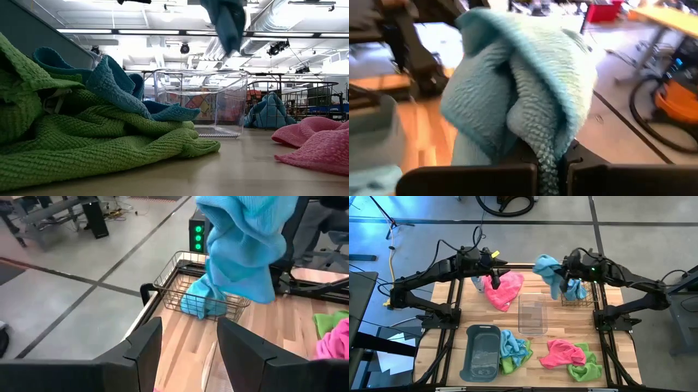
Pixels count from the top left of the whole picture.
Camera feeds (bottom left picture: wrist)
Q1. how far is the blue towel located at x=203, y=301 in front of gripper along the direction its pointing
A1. Approx. 40.3 centimeters.

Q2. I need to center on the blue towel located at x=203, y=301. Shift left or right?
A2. Right.

